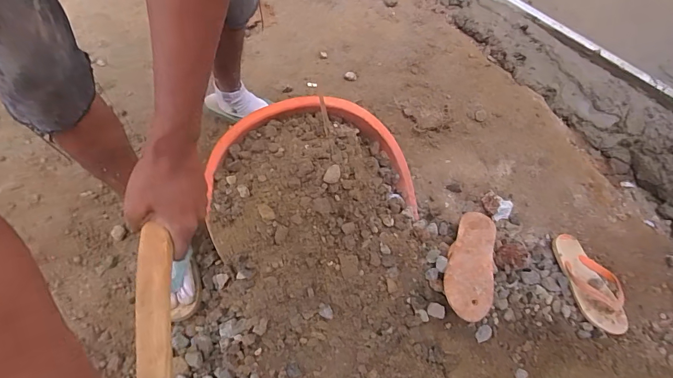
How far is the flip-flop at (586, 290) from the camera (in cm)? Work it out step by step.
Edge pixels: (567, 234), (618, 335)
Real size ≈ 25.9 cm
Size in pixels = √((618 − 567)² + (335 − 234)²) = 113 px
Focal length ≈ 380 px
Distance from the camera = focal length × real size ÷ size in pixels = 380 × 25.9 ÷ 113 = 87.1 cm
